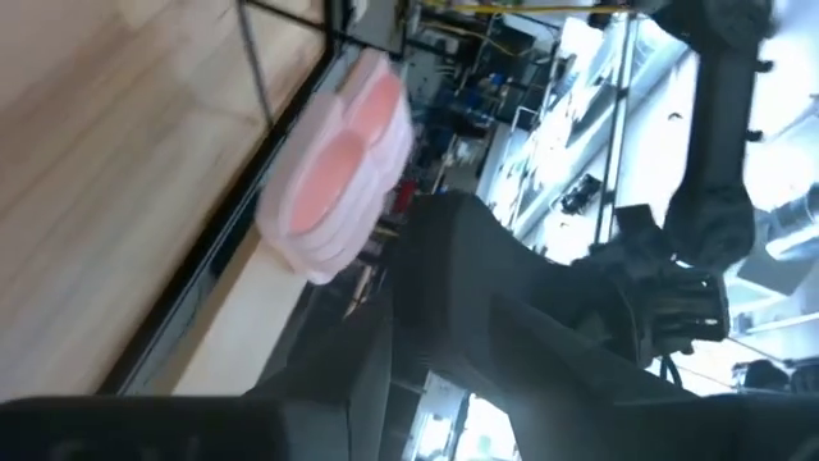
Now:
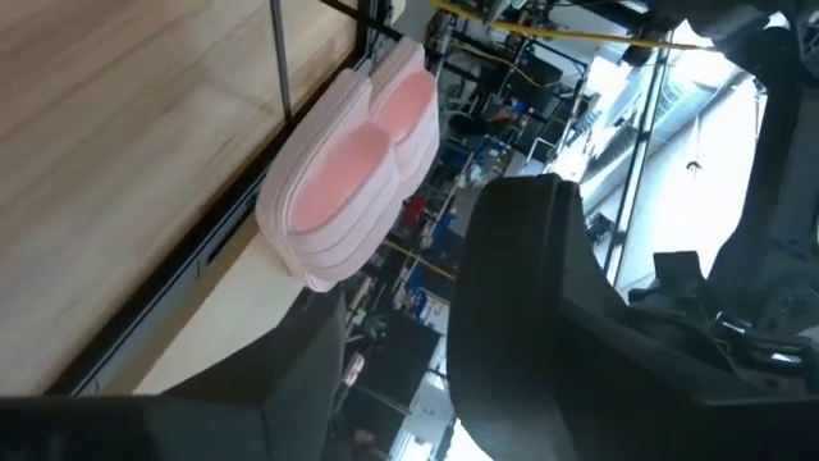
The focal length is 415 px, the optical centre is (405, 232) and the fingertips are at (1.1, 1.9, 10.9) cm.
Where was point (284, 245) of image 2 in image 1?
[286, 246]
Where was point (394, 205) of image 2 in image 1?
[377, 198]
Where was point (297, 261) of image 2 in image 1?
[299, 259]
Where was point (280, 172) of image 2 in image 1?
[276, 185]
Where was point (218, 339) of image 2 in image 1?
[238, 337]
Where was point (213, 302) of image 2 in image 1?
[229, 307]
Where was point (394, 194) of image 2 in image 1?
[376, 188]
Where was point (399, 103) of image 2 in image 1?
[370, 109]
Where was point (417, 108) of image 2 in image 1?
[387, 110]
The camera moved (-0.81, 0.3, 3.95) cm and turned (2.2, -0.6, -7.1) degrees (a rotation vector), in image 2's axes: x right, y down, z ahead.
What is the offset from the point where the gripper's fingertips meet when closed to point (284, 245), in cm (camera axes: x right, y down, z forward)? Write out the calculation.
Match in image 1: (286, 246)
Lens distortion: small
Without the rotation = (286, 246) rotated by (-2.2, 0.6, 7.1) degrees = (289, 247)
Disparity in x = 289 - 284 = 5 px, too small to triangulate
Estimated depth ≈ 25.7 cm
Right of the camera = (x - centre x) × depth / focal length = (284 - 405) × 25.7 / 415 = -7.5 cm
Down from the camera = (y - centre y) × depth / focal length = (245 - 232) × 25.7 / 415 = 0.8 cm
From the fingertips = (right, down, depth) - fingertips = (-7.5, 0.8, 25.7) - (1.1, 1.9, 10.9) = (-8.6, -1.1, 14.8) cm
Would the fingertips close on that exact spot? no
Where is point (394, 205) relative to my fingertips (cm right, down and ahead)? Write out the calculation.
Match in image 1: (377, 198)
Lens distortion: small
Without the rotation = (377, 198) rotated by (-2.2, 0.6, 7.1) degrees = (385, 211)
Disparity in x = 385 - 394 = -9 px, too small to triangulate
Estimated depth ≈ 31.2 cm
Right of the camera = (x - centre x) × depth / focal length = (394 - 405) × 31.2 / 415 = -0.8 cm
Down from the camera = (y - centre y) × depth / focal length = (205 - 232) × 31.2 / 415 = -2.0 cm
From the fingertips = (right, down, depth) - fingertips = (-0.8, -2.0, 31.2) - (1.1, 1.9, 10.9) = (-1.9, -3.9, 20.3) cm
Would the fingertips close on that exact spot? no
